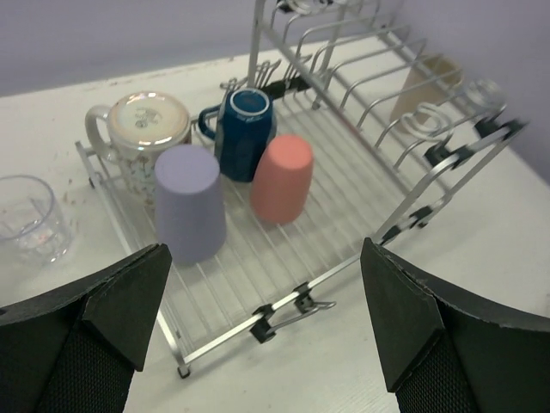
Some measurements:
Between the pink tumbler @ 281,182 and the lavender tumbler @ 190,214, which would max() with key set to pixel x return, the lavender tumbler @ 190,214 or the pink tumbler @ 281,182? -> The pink tumbler.
Because of the cream mug @ 148,122, which side of the frame is the safe lane, right or left? -> Right.
If you listed the objects in the order a Hebrew reader scans a line, which comes last, the pink tumbler @ 281,182 or the cream mug @ 148,122? -> The cream mug.
Which way should the camera pan to bring the lavender tumbler @ 190,214 to the middle of the frame: left or right? -> Left.
